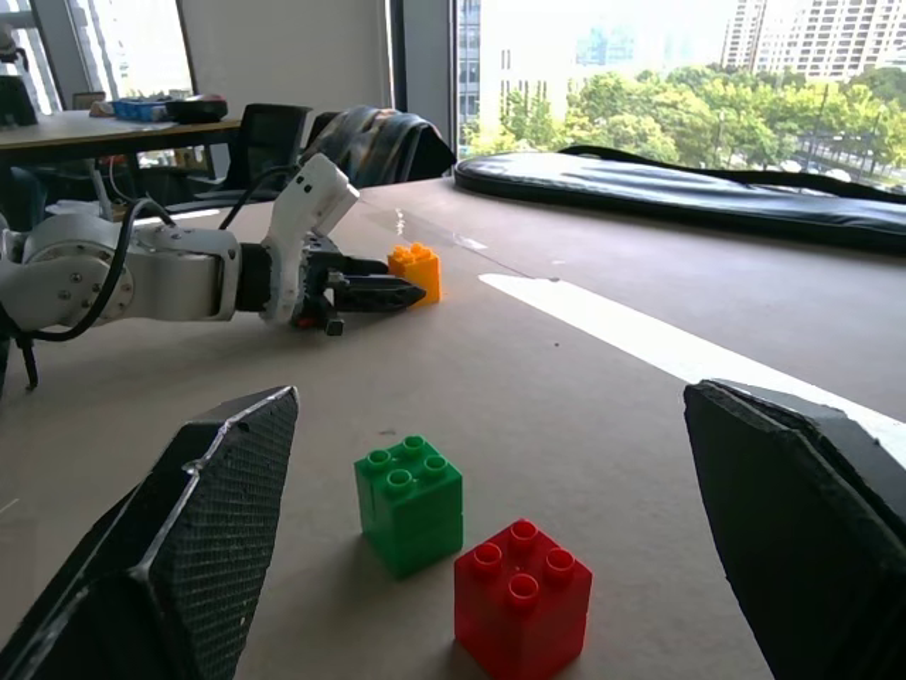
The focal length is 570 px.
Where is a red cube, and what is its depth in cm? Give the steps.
Location: (524, 591)
Edge pixels: (455, 599), (588, 599)
Apparent span = 588 - 455 = 133 px
Physical span ~ 4.2 cm
Distance = focal length * physical span / apparent span = 570 * 4.2 / 133 = 18.0 cm
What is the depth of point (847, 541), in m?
0.061
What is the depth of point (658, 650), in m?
0.188
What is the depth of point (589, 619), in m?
0.200
